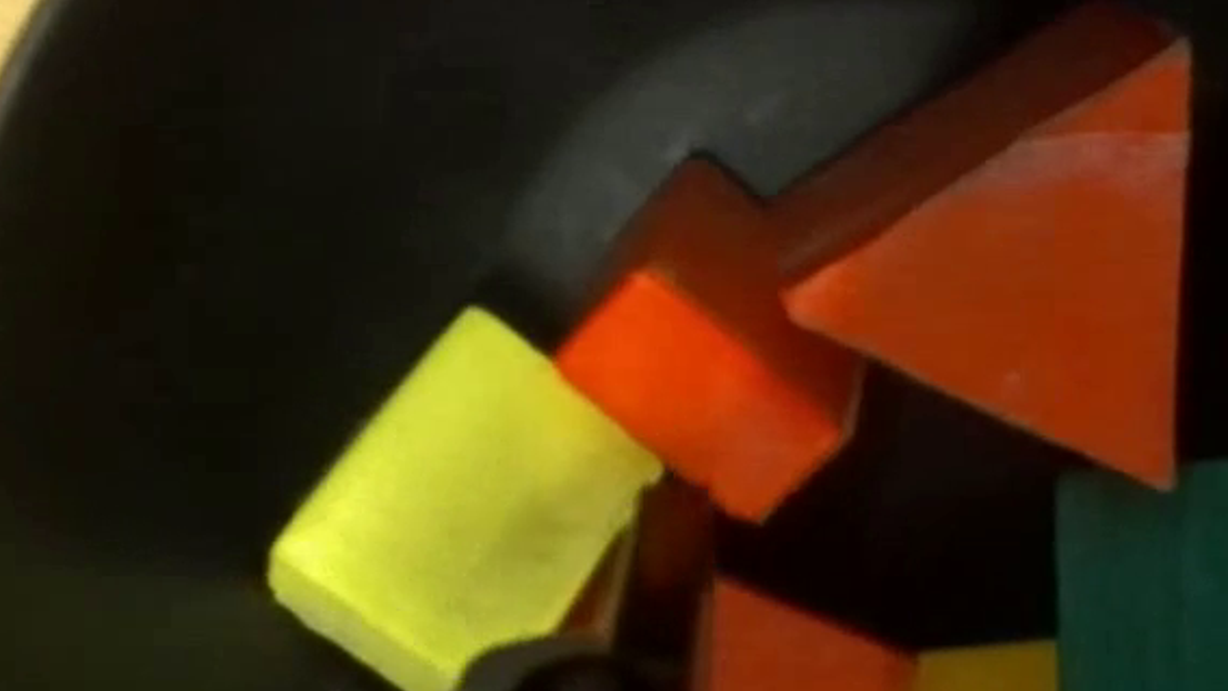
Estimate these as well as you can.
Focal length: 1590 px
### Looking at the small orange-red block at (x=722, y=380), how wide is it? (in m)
Approximately 0.029 meters.

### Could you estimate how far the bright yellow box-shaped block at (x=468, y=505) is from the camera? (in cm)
Approximately 16.6 centimeters.

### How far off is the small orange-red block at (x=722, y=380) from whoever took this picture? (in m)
Approximately 0.163 meters.

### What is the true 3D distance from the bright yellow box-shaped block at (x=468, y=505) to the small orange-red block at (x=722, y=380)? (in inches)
Approximately 1.2 inches.

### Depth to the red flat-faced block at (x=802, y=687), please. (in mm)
Approximately 178 millimeters.

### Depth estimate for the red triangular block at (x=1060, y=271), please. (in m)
Approximately 0.156 meters.

